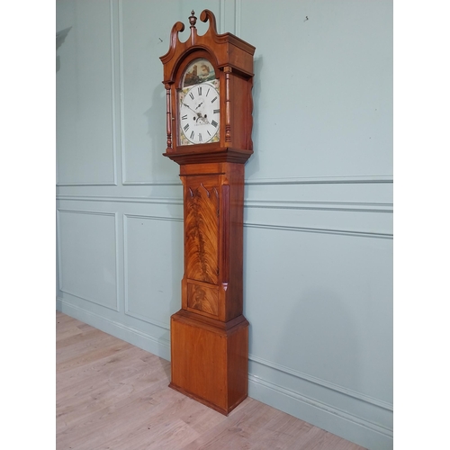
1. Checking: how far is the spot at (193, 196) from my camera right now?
Approx. 3.08 meters.
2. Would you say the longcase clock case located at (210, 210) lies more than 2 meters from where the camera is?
Yep.
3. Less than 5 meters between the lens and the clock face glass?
Yep.
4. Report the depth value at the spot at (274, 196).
Approx. 3.02 meters.
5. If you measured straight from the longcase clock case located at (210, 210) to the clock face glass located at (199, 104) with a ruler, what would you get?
Approx. 0.57 meters.
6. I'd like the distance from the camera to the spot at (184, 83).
Approx. 3.04 meters.
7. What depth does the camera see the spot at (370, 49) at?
Approx. 2.67 meters.
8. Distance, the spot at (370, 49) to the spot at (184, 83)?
Approx. 1.01 meters.
